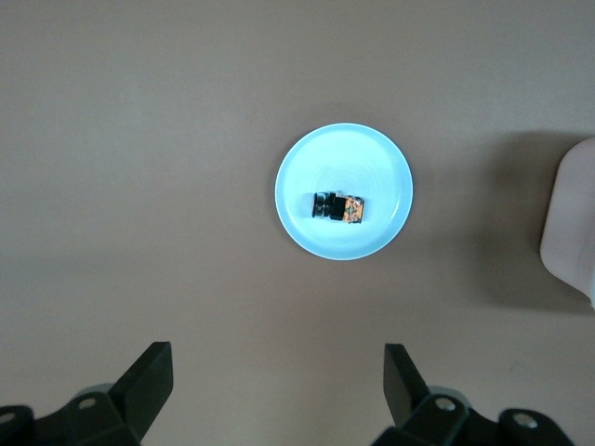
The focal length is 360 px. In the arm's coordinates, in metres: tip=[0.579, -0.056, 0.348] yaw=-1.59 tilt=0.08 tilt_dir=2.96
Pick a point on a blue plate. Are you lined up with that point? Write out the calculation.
Blue plate: at (346, 158)
Going straight down, the gripper lands at: (296, 230)
Error right in the picture ≈ 0.069 m
Error up in the picture ≈ 0.098 m
Picture right, in the arm's axes = (cos(yaw), sin(yaw)) = (cos(-1.59), sin(-1.59)) = (-0.019, -1.000)
Picture up, in the arm's axes = (-sin(yaw), cos(yaw)) = (1.000, -0.019)
Move = error right × picture right + error up × picture up = 0.069 × (-0.019, -1.000) + 0.098 × (1.000, -0.019) = (0.097, -0.071) m
Goal = tip + move = (0.579, -0.056) + (0.097, -0.071) = (0.676, -0.127) m
Length of the move = √(0.097² + (-0.071)²) = 0.120 m
Lined up (within 0.02 m)? 0.120 ≥ 0.02, so no
